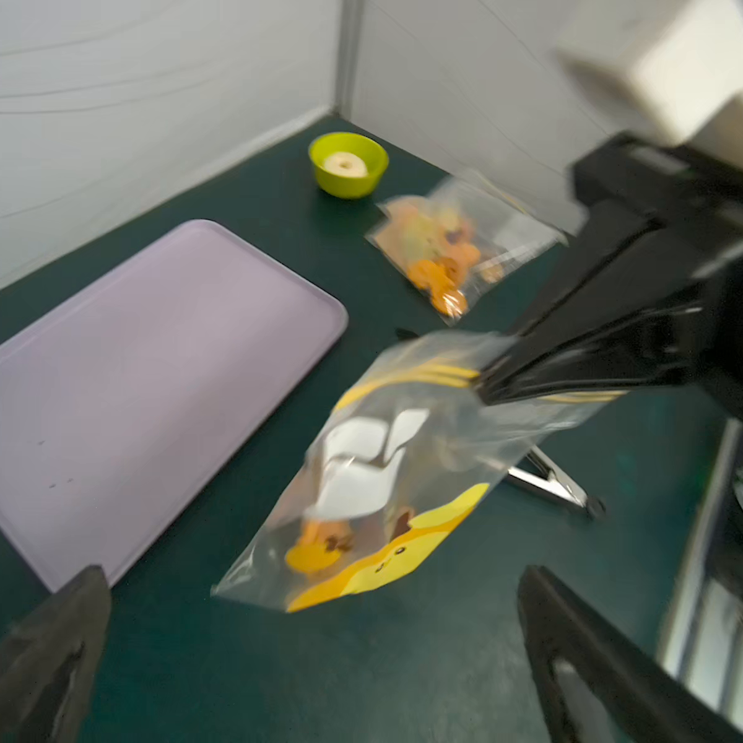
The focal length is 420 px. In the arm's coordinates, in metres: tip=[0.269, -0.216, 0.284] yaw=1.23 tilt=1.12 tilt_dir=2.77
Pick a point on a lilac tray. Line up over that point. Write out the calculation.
Lilac tray: pixel (85, 429)
Where the gripper would land: (295, 664)
Gap right in the image ~ -0.207 m
Gap up in the image ~ 0.177 m
Image right, in the arm's axes = (cos(yaw), sin(yaw)) = (cos(1.23), sin(1.23)) = (0.334, 0.942)
Image up, in the arm's axes = (-sin(yaw), cos(yaw)) = (-0.942, 0.334)
Move = gap right * image right + gap up * image up = -0.207 * (0.334, 0.942) + 0.177 * (-0.942, 0.334) = (-0.236, -0.136) m
Target = tip + move = (0.269, -0.216) + (-0.236, -0.136) = (0.033, -0.352) m
Distance to move = sqrt((-0.236)**2 + (-0.136)**2) = 0.272 m
Lined up before moving (within 0.02 m)? 0.272 >= 0.02, so no
